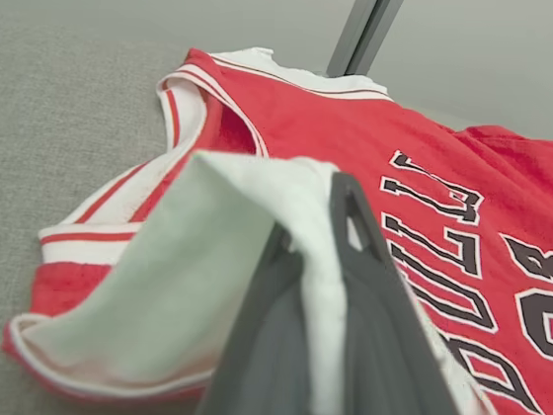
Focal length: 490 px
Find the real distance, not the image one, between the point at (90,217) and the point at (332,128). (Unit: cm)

15.8

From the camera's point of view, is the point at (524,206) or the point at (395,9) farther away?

point at (395,9)

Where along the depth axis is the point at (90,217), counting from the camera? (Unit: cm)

20.6

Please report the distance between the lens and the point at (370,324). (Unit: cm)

6.9

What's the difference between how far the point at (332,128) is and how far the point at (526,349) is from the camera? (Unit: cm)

8.1

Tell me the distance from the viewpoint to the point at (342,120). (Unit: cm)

31.8

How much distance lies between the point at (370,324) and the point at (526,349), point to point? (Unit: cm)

19.6

